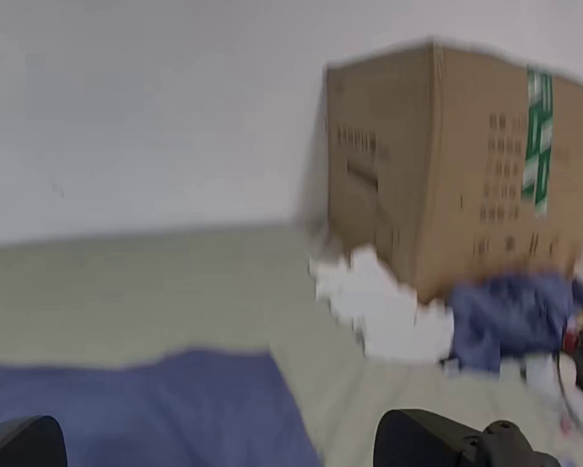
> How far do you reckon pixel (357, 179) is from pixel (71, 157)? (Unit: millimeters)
~899 millimetres
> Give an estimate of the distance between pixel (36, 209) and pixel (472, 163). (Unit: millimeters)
~1290 millimetres
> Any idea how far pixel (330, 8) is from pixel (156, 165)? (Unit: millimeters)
~760 millimetres
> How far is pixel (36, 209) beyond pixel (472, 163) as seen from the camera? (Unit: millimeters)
~441 millimetres
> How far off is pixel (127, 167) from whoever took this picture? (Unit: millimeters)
~1044 millimetres
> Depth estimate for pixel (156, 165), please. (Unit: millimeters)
~1063 millimetres
